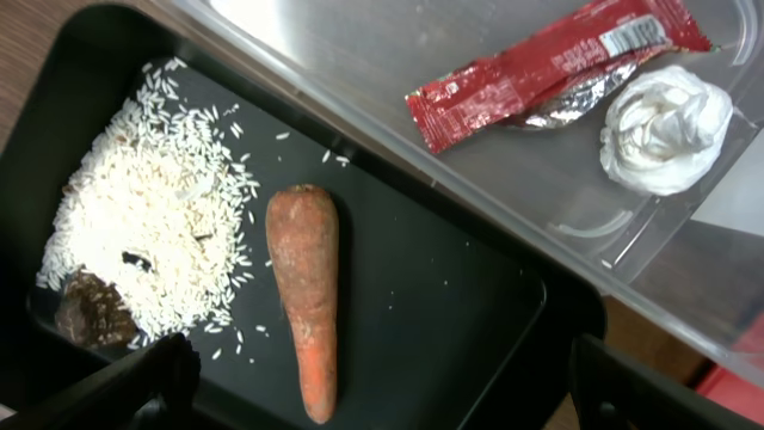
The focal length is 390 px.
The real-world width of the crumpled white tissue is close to 2 inches.
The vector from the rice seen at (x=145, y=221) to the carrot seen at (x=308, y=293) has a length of 4 inches.
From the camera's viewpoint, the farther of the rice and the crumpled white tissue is the rice.
